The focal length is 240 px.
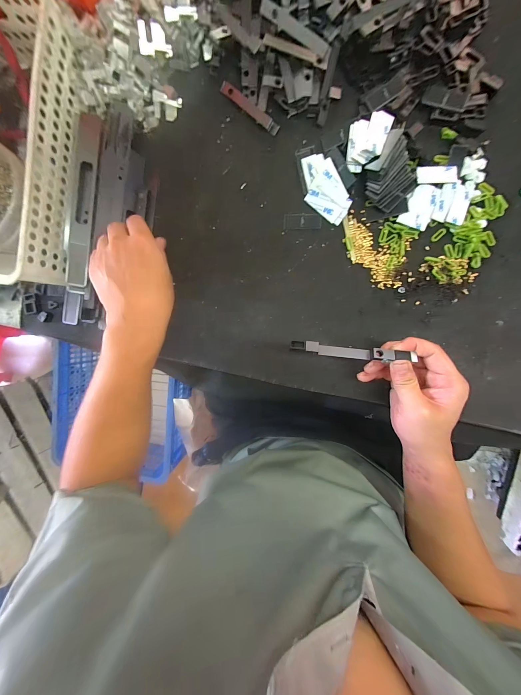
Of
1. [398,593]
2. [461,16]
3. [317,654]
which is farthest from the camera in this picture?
[461,16]

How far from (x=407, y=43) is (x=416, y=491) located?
1.773 ft

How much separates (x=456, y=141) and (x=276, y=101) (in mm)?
230

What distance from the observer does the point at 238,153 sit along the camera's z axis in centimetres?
33.1

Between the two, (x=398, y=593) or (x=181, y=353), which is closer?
(x=398, y=593)

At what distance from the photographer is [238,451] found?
0.452 m

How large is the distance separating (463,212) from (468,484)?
1171 mm

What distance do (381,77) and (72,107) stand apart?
40.2 centimetres

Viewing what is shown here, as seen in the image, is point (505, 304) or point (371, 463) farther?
point (371, 463)

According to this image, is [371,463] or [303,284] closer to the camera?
[303,284]

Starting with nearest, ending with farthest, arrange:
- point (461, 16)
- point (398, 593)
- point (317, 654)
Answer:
point (317, 654), point (398, 593), point (461, 16)

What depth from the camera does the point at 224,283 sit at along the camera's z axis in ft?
1.131

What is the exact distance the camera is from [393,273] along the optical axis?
0.315 meters

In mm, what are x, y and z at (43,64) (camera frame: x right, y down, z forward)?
(-254, -331, 280)

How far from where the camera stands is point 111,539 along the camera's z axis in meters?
0.199

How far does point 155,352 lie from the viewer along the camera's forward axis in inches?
10.70

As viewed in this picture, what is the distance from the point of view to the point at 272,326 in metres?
0.340

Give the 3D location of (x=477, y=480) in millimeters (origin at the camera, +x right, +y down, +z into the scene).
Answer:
(895, 549, 985)

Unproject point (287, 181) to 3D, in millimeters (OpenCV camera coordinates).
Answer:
(36, -225, 324)

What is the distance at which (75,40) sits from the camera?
30.0cm

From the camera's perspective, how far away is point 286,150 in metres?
0.321

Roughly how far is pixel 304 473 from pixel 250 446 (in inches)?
4.38
